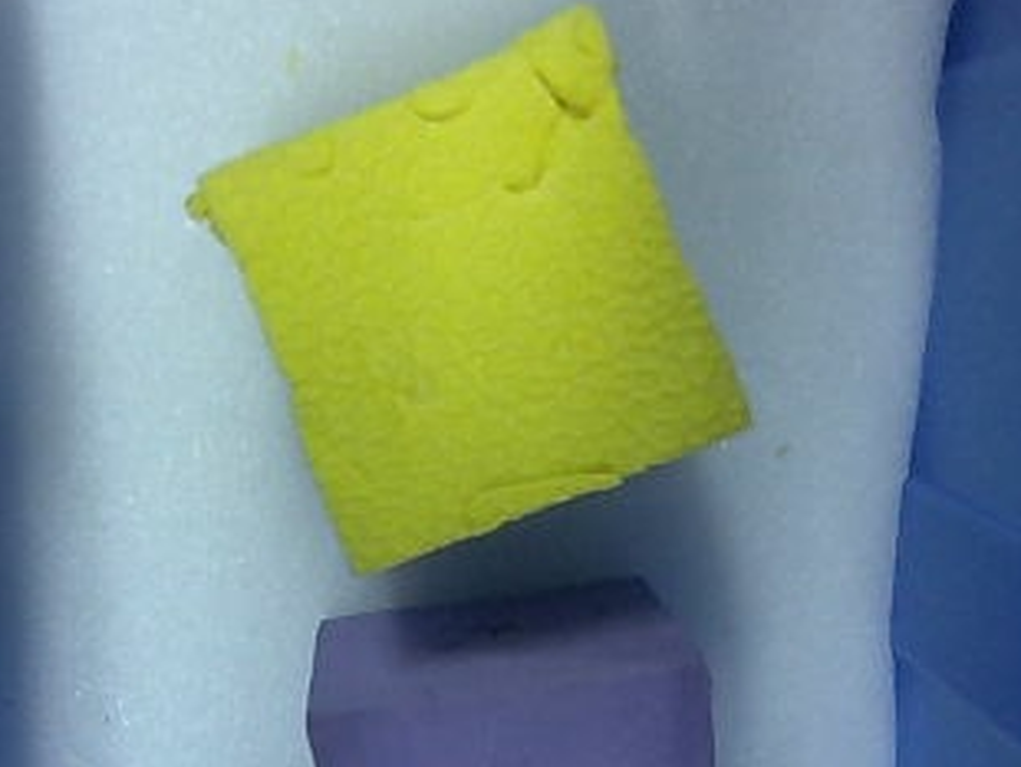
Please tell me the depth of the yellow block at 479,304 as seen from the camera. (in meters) Approx. 0.207 m
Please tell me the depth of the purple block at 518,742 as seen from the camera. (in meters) Approx. 0.223 m
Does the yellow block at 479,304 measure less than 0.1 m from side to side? Yes
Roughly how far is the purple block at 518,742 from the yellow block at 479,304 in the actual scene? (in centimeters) Approx. 6.4 cm
